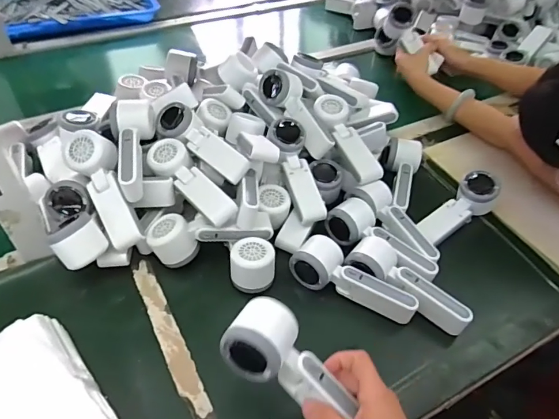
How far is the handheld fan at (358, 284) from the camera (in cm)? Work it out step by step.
Edges: (299, 249), (407, 323)
Real size ≈ 17.4 cm
Size in pixels = sqrt((407 - 299)^2 + (323 - 249)^2) = 131 px
Focal length ≈ 430 px
Depth = focal length * real size / size in pixels = 430 * 17.4 / 131 = 57.1 cm
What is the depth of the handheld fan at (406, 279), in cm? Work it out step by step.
Edges: (356, 245), (470, 322)
Real size ≈ 18.2 cm
Size in pixels = sqrt((470 - 356)^2 + (322 - 245)^2) = 138 px
Depth = focal length * real size / size in pixels = 430 * 18.2 / 138 = 56.7 cm
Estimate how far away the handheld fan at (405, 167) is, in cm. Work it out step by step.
Edges: (412, 140), (393, 205)
Real size ≈ 11.2 cm
Size in pixels = sqrt((412 - 393)^2 + (205 - 140)^2) = 68 px
Depth = focal length * real size / size in pixels = 430 * 11.2 / 68 = 70.8 cm
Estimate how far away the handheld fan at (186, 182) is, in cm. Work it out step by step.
Edges: (155, 142), (226, 223)
Real size ≈ 14.8 cm
Size in pixels = sqrt((226 - 155)^2 + (223 - 142)^2) = 108 px
Depth = focal length * real size / size in pixels = 430 * 14.8 / 108 = 58.9 cm
